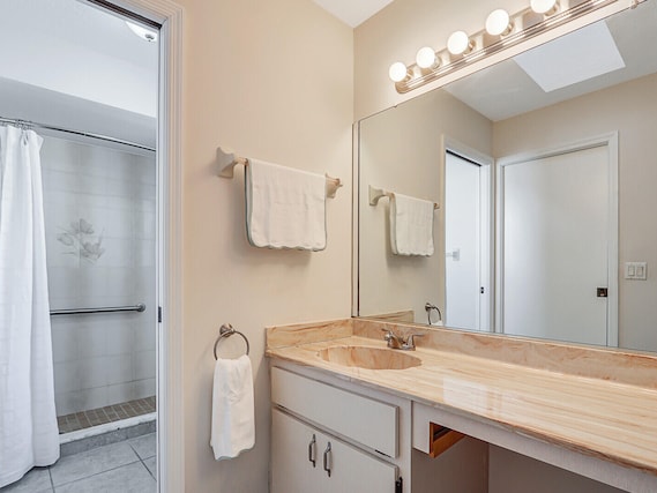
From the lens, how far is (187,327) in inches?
52.3

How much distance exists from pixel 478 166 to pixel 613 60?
512mm

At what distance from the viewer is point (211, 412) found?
1.38 m

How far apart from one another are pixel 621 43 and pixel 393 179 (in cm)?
93

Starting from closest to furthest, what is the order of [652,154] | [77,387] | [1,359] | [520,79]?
[652,154]
[520,79]
[1,359]
[77,387]

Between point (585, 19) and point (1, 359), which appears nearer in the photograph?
point (585, 19)

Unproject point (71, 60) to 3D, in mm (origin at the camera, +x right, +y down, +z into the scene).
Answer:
(-1349, -973, 1912)

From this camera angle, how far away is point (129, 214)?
2.80 metres

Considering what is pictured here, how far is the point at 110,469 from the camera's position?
2.01 meters

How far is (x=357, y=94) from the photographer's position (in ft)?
6.40

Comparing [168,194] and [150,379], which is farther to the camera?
[150,379]

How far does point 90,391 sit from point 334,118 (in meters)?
2.50

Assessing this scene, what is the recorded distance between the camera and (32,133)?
2066mm

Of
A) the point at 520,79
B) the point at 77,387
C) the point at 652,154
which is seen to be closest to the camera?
the point at 652,154

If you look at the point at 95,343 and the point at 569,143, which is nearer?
the point at 569,143

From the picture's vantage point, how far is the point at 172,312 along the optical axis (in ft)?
4.25

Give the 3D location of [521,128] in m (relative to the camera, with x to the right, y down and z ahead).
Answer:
(0.71, -0.44, 1.38)

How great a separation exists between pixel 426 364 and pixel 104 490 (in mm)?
1743

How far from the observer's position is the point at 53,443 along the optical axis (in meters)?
2.02

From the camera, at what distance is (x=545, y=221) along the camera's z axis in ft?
4.34

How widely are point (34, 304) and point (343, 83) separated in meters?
2.07

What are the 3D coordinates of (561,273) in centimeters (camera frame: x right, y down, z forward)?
(80, 9, 128)

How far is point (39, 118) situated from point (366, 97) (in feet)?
6.46
